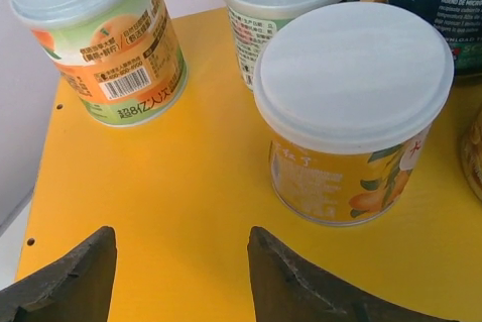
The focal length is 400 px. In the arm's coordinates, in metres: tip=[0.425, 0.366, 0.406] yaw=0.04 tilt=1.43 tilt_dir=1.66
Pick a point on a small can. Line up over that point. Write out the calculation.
Small can: at (92, 3)
Where the gripper would land: (209, 274)
Gap right in the picture ≈ -0.034 m
Gap up in the picture ≈ 0.104 m
Picture right, in the arm's axes = (cos(yaw), sin(yaw)) = (cos(0.04), sin(0.04)) = (0.999, 0.040)
Picture up, in the arm's axes = (-sin(yaw), cos(yaw)) = (-0.040, 0.999)
Move = gap right × picture right + gap up × picture up = -0.034 × (0.999, 0.040) + 0.104 × (-0.040, 0.999) = (-0.038, 0.103) m
Target = tip + move = (0.425, 0.366) + (-0.038, 0.103) = (0.387, 0.469) m
Distance to move = √((-0.038)² + 0.103²) = 0.110 m
Lined up already (within 0.02 m)? 0.110 ≥ 0.02, so no
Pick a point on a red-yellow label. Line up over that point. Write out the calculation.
Red-yellow label: at (331, 189)
Where the gripper would land: (209, 274)
Gap right in the picture ≈ 0.058 m
Gap up in the picture ≈ 0.017 m
Picture right, in the arm's axes = (cos(yaw), sin(yaw)) = (cos(0.04), sin(0.04)) = (0.999, 0.040)
Picture up, in the arm's axes = (-sin(yaw), cos(yaw)) = (-0.040, 0.999)
Move = gap right × picture right + gap up × picture up = 0.058 × (0.999, 0.040) + 0.017 × (-0.040, 0.999) = (0.057, 0.019) m
Target = tip + move = (0.425, 0.366) + (0.057, 0.019) = (0.482, 0.385) m
Distance to move = √(0.057² + 0.019²) = 0.060 m
Lined up already (within 0.02 m)? 0.060 ≥ 0.02, so no
